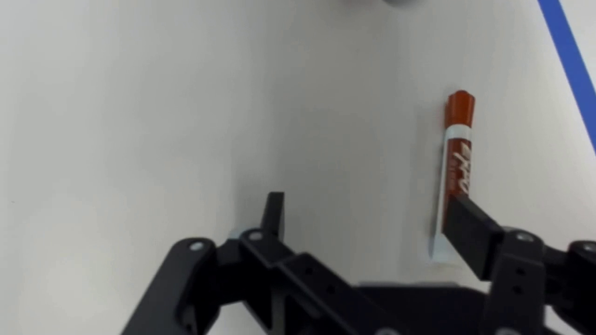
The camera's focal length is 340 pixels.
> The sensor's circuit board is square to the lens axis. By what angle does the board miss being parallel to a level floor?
Approx. 20 degrees.
